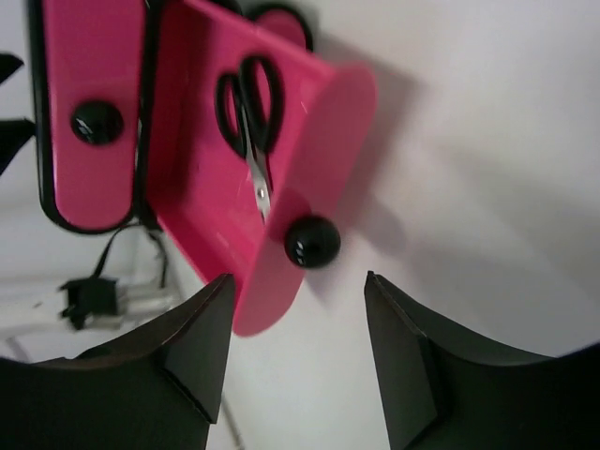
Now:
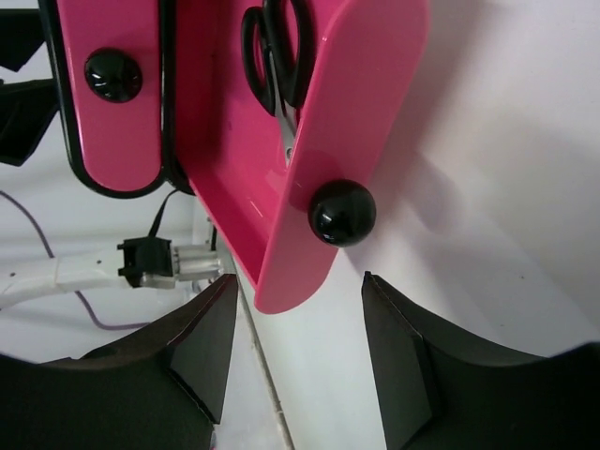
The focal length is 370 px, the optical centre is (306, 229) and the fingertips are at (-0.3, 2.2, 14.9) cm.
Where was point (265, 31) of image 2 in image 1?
[239, 91]
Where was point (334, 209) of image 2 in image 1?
[306, 238]
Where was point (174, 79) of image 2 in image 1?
[150, 125]
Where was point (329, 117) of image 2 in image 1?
[306, 166]
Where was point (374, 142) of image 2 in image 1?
[338, 185]
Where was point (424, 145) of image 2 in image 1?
[374, 188]
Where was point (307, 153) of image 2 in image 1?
[286, 192]
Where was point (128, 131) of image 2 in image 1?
[103, 172]
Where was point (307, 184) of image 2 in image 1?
[284, 217]
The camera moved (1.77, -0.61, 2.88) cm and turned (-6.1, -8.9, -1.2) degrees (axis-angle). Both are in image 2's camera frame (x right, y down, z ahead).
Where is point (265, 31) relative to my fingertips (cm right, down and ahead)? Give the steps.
Same point in image 1: (239, 91)
Lens distortion: small
Corrected for the turn = (239, 91) rotated by (6.1, 8.9, 1.2) degrees = (299, 46)
Shift in x = 299 - 265 = 34 px
Pixels from centre = 299 - 306 = -7 px
Depth = (focal length * move right - pixels from centre * move ahead) / shift = (370 * 1.77 - (-7) * 2.88) / 34 = (654.9 - (-20.16)) / 34 = 675.06 / 34 = 19.9 cm
Right of the camera ~ -2.2 cm
Down from the camera ~ -10.8 cm
From the fingertips = (right, down, depth) - fingertips = (-2.2, -10.8, 19.9) - (-0.3, 2.2, 14.9) = (-1.9, -13.0, 5.0) cm
Between the fingers? no
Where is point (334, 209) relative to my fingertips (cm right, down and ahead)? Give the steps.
Same point in image 1: (306, 238)
Lens distortion: small
Corrected for the turn = (306, 238) rotated by (6.1, 8.9, 1.2) degrees = (364, 199)
Shift in x = 364 - 334 = 30 px
Pixels from centre = 364 - 306 = 58 px
Depth = (focal length * move right - pixels from centre * move ahead) / shift = (370 * 1.77 - 58 * 2.88) / 30 = (654.9 - 167.04) / 30 = 487.86 / 30 = 16.3 cm
Right of the camera = (x - centre x) * depth / focal length = (334 - 306) * 16.3 / 370 = 1.2 cm
Down from the camera = (y - centre y) * depth / focal length = (209 - 229) * 16.3 / 370 = -0.9 cm
From the fingertips = (right, down, depth) - fingertips = (1.2, -0.9, 16.3) - (-0.3, 2.2, 14.9) = (1.5, -3.1, 1.4) cm
Between the fingers? no
